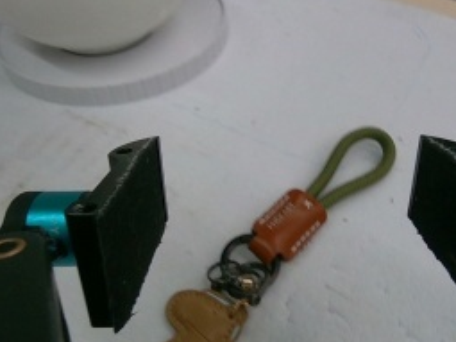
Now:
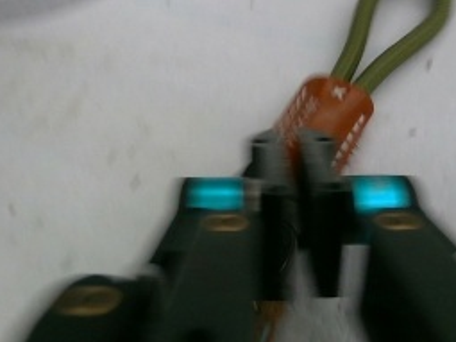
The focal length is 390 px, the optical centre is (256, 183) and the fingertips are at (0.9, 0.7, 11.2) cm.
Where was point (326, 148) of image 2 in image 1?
[291, 237]
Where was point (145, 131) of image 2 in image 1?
[174, 195]
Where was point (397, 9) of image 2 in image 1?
[358, 157]
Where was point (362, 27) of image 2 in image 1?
[333, 164]
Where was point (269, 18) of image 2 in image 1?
[266, 136]
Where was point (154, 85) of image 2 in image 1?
[183, 165]
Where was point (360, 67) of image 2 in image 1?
[325, 189]
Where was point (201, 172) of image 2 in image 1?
[210, 227]
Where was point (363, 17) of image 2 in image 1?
[336, 158]
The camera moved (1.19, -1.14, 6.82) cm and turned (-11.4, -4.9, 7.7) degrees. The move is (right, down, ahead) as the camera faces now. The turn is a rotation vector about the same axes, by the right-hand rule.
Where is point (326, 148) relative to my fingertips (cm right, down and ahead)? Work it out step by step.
Same point in image 1: (291, 237)
Lens distortion: too large to triangulate
Estimated depth: about 9.4 cm
Right of the camera = (x - centre x) * depth / focal length = (326 - 256) * 9.4 / 390 = 1.7 cm
Down from the camera = (y - centre y) * depth / focal length = (148 - 183) * 9.4 / 390 = -0.8 cm
Offset = (right, down, depth) - fingertips = (1.7, -0.8, 9.4) - (0.9, 0.7, 11.2) = (0.8, -1.5, -1.8) cm
Between the fingers? no
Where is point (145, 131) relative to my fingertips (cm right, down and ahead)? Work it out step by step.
Same point in image 1: (174, 195)
Lens distortion: small
Corrected for the turn = (174, 195) rotated by (11.4, 4.9, -7.7) degrees = (205, 126)
Disparity in x = 205 - 145 = 60 px
Pixels from centre = 205 - 256 = -51 px
Depth = (focal length * move right - pixels from centre * move ahead) / disparity = (390 * 1.19 - (-51) * 6.82) / 60 = (464.1 - (-347.82)) / 60 = 811.92 / 60 = 13.5 cm
Right of the camera = (x - centre x) * depth / focal length = (145 - 256) * 13.5 / 390 = -3.8 cm
Down from the camera = (y - centre y) * depth / focal length = (131 - 183) * 13.5 / 390 = -1.8 cm
Offset = (right, down, depth) - fingertips = (-3.8, -1.8, 13.5) - (0.9, 0.7, 11.2) = (-4.7, -2.5, 2.3) cm
Between the fingers? no
